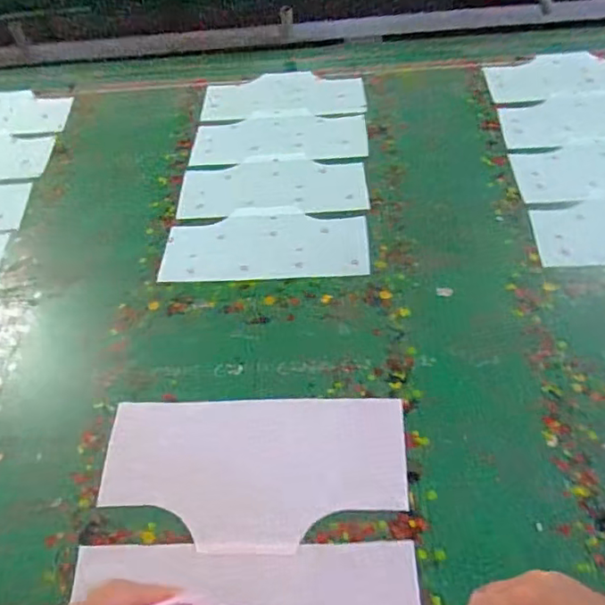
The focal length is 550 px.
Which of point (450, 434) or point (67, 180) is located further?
point (67, 180)

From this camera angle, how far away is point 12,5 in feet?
4.536

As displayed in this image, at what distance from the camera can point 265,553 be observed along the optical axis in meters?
0.539

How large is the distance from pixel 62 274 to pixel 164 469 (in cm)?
34.5

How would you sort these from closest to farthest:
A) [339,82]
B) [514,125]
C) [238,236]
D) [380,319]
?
[380,319], [238,236], [514,125], [339,82]

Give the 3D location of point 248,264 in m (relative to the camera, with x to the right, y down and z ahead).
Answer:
(-0.074, -0.052, 0.756)

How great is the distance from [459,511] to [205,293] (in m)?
0.404

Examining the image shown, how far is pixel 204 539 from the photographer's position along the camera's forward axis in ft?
1.803

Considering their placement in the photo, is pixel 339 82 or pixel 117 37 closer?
pixel 339 82

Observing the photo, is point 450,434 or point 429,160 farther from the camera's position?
point 429,160

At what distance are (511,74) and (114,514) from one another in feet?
2.971

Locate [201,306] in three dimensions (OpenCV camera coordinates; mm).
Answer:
(-132, 5, 718)

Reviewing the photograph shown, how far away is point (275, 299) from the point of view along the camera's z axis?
71.9 cm

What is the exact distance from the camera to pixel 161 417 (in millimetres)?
617

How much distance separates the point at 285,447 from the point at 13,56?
1214 mm

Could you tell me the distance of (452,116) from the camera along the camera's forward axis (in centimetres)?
90.4

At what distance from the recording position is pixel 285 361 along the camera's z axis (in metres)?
0.668

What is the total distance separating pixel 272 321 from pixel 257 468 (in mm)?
190

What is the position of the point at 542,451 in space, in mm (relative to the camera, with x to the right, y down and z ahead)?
(252, 156, 578)

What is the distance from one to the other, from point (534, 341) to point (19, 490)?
0.615 meters

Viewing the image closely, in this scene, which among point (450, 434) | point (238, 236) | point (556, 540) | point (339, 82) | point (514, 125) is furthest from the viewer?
point (339, 82)

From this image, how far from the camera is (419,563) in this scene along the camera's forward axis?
1.720 ft

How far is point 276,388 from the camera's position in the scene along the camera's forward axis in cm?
64.8
